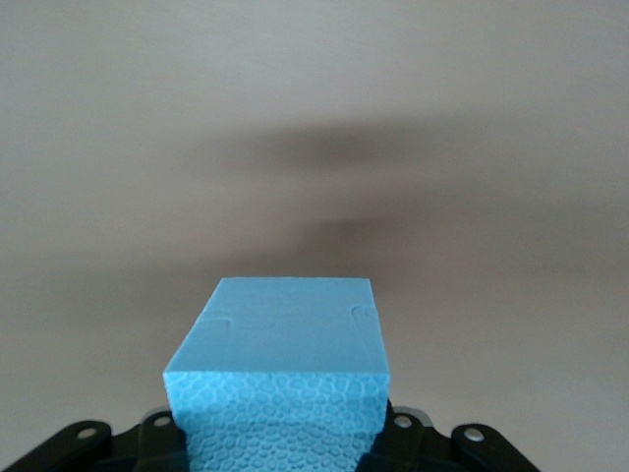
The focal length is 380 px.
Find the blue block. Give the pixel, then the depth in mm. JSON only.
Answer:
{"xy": [281, 379], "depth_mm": 102}

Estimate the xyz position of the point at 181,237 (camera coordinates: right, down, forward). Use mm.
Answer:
(-106, -2, 295)

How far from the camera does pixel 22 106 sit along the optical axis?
0.256m

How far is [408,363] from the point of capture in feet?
1.137

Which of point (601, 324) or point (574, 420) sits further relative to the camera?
point (574, 420)

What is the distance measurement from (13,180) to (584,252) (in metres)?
0.440

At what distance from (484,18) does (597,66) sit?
0.084 meters

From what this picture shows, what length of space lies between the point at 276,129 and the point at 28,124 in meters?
0.172

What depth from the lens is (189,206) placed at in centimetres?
28.6

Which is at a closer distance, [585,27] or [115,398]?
[585,27]

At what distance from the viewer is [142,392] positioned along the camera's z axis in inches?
14.06

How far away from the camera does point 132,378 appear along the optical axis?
351 millimetres

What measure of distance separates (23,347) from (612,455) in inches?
23.05

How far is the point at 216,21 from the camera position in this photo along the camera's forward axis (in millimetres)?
237

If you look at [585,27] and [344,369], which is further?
[585,27]

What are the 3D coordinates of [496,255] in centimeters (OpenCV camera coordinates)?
(14.3, 1.2, 30.3)

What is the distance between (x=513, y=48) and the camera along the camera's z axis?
245mm

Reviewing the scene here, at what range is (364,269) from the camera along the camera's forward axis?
307 mm
